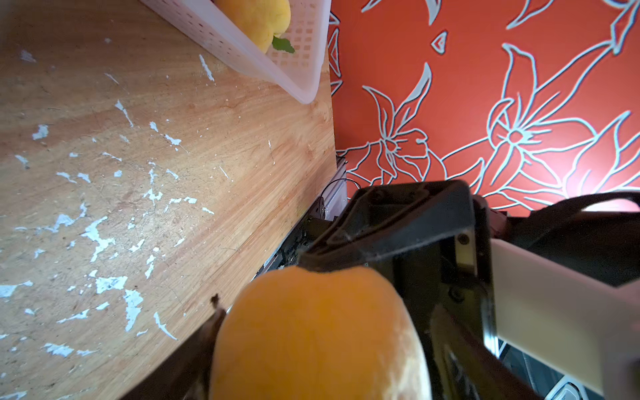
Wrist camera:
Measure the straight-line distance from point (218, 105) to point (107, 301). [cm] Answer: 21.5 cm
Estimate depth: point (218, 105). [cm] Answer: 27.7 cm
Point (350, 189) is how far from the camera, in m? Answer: 0.816 m
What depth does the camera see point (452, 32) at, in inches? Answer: 20.2 in
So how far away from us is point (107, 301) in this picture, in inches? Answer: 7.7 in
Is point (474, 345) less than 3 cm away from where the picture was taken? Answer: no
